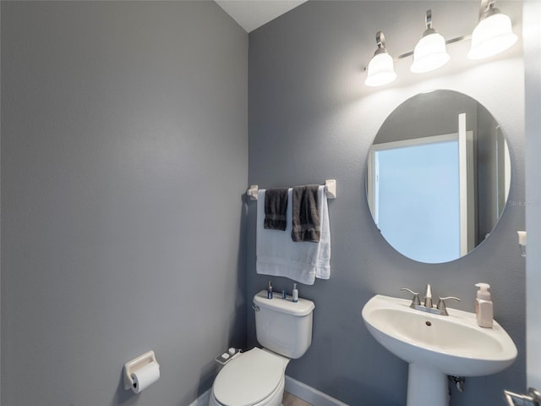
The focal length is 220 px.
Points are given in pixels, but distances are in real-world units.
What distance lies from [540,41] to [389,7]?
1084mm

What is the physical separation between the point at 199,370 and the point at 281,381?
541 mm

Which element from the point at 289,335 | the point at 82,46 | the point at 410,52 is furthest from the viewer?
the point at 289,335

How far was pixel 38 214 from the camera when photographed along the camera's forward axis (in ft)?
2.71

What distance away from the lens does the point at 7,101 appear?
2.49 ft

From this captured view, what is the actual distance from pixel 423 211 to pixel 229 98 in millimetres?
1438

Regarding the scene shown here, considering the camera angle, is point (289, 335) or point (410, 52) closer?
point (410, 52)

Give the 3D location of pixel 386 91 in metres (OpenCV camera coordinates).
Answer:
(0.64, -0.62, 1.24)

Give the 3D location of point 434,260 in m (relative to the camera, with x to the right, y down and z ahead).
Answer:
(0.81, 0.28, 1.11)

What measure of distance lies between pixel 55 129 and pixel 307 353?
180 cm

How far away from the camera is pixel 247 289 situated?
70.1 inches

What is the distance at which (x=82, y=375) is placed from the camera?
0.93 metres

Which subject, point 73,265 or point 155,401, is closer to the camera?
point 73,265

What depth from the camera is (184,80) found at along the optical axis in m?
1.33

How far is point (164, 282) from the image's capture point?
1222 millimetres

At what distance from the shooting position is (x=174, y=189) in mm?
1274

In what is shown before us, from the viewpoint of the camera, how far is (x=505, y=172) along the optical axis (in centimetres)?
98

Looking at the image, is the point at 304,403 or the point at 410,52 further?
the point at 304,403

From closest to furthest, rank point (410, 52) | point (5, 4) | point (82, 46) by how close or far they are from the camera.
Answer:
point (5, 4), point (82, 46), point (410, 52)

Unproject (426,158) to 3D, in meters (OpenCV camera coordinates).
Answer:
(0.81, -0.23, 1.16)

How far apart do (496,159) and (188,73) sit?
5.41 feet

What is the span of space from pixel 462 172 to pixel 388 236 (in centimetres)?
46

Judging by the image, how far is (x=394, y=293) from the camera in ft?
3.97
